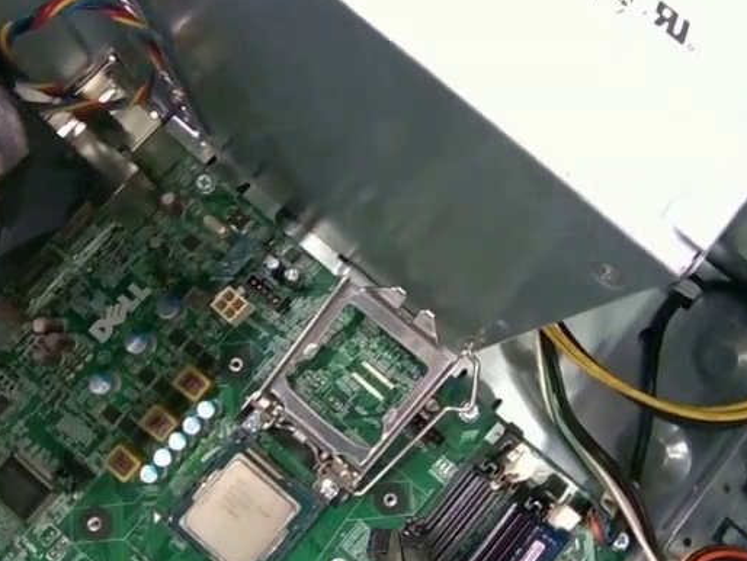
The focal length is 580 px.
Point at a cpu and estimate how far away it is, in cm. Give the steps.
Location: (239, 512)
Opposite edges: (204, 482), (276, 548)
Apparent size = √((276 − 204)² + (548 − 482)²) = 98 px
Actual size ≈ 3.4 cm
Distance from the camera = focal length × actual size / apparent size = 580 × 3.4 / 98 = 20.1 cm
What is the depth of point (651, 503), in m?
0.223
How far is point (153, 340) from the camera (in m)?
0.213
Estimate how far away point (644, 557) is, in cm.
21.5
